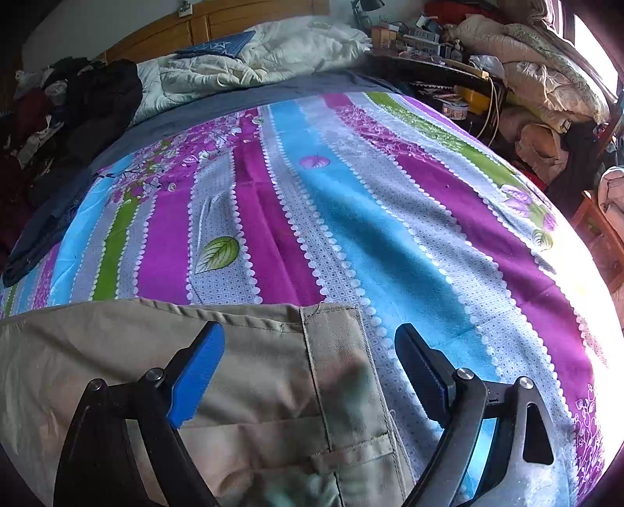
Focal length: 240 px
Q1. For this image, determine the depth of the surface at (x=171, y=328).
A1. 15.2 cm, roughly.

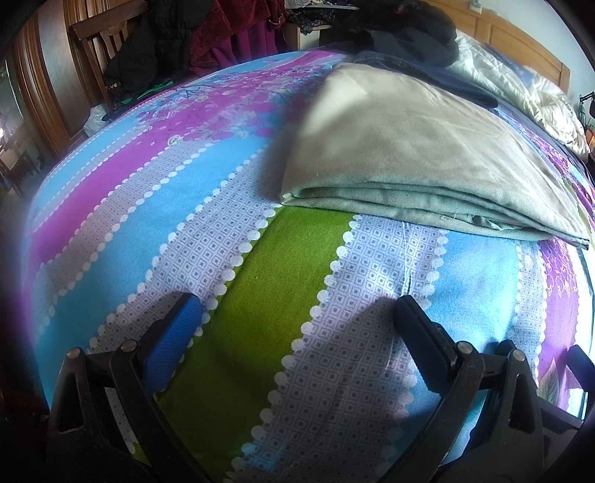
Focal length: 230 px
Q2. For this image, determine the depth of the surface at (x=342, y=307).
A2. 10.2 cm, roughly.

